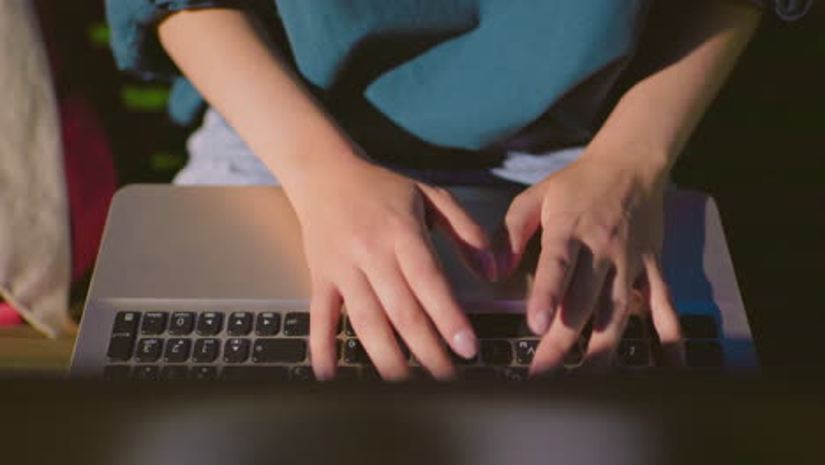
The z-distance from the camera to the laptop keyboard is 17.3 in.
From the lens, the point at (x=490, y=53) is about 19.5 in away.
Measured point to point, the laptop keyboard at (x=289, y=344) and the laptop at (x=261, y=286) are 1.3 in apart.
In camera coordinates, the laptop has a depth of 17.9 in.
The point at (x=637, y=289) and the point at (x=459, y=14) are 6.4 in apart.
